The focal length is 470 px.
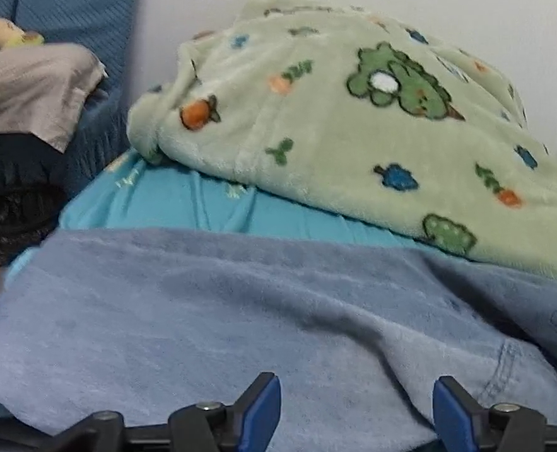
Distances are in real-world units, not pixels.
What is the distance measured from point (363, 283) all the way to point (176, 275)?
0.466ft

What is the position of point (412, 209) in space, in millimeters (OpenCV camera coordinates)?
(167, -22, 570)

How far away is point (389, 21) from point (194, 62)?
0.41 m

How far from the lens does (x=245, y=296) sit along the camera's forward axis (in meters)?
0.32

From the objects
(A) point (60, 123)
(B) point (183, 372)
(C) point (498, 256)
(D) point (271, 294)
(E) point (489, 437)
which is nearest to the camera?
(E) point (489, 437)

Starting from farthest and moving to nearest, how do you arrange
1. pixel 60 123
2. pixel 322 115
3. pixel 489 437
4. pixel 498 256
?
1. pixel 60 123
2. pixel 322 115
3. pixel 498 256
4. pixel 489 437

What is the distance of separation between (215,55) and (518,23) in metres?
0.84

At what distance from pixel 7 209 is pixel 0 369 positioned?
29.74 inches

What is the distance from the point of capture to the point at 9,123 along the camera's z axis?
0.75m

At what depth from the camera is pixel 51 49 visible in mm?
814

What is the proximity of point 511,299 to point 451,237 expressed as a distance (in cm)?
23.0

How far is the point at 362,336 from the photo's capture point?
28.2cm

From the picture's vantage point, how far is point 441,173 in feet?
1.98

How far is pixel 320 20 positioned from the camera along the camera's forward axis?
2.668ft

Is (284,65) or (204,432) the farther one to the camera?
(284,65)

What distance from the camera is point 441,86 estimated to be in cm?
71.3

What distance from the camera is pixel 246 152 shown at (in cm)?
62.2

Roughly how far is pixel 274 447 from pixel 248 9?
0.99 metres

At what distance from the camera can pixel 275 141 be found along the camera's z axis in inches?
24.47

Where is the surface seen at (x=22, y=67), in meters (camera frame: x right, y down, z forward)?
(-0.487, -0.301, 0.749)

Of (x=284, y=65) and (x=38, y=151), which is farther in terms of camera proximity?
(x=38, y=151)

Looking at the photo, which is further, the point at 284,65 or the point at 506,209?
the point at 284,65

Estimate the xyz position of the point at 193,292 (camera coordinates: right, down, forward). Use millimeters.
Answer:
(-61, 46, 330)
